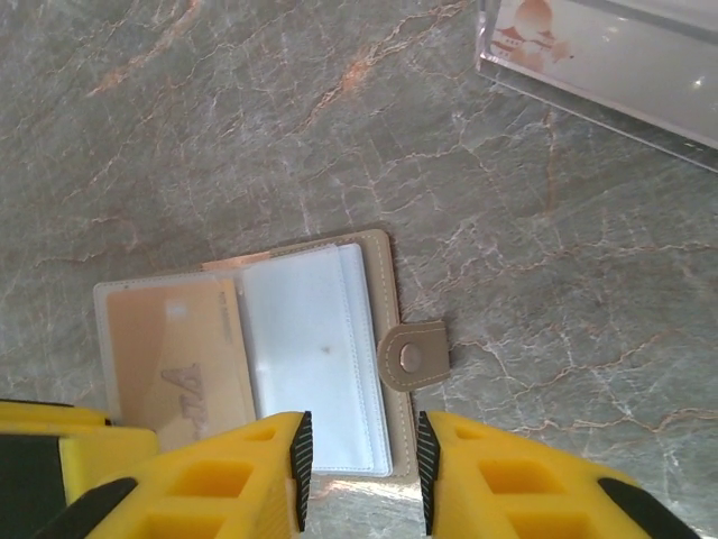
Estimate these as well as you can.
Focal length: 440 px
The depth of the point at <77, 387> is 26.8 cm.
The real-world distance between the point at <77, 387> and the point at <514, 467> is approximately 28.4 cm.
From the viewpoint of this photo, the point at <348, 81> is 19.4 cm away.
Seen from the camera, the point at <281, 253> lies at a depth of 20.2 cm.
